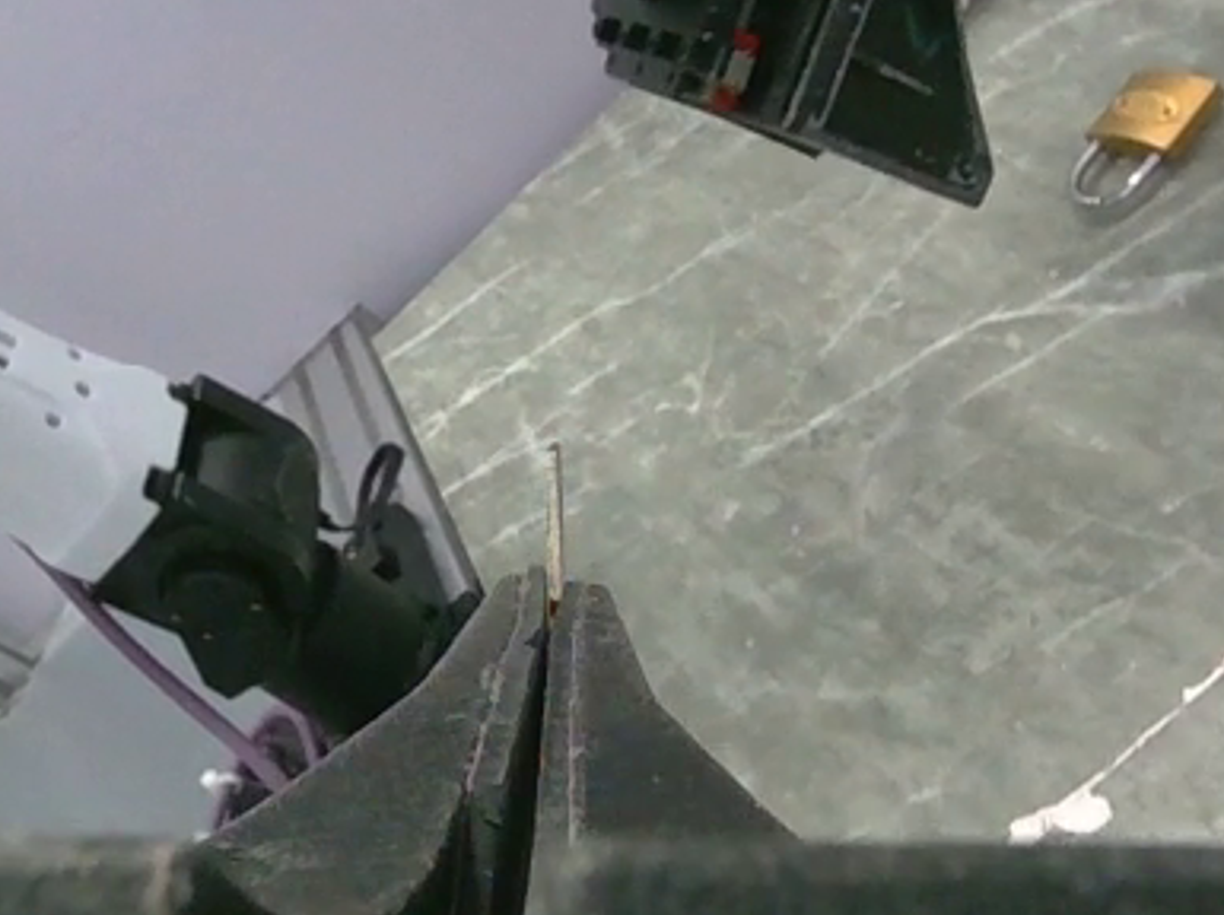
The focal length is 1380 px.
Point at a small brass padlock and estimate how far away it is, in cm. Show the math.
Pixel: (1158, 115)
Edge pixels: (1082, 210), (1191, 74)
Size in pixels = sqrt((1191 - 1082)^2 + (210 - 74)^2) = 174 px
Actual size ≈ 5.9 cm
Distance = focal length * actual size / size in pixels = 1380 * 5.9 / 174 = 46.8 cm
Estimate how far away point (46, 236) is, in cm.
73.2
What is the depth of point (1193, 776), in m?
0.347
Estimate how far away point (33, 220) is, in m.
0.725
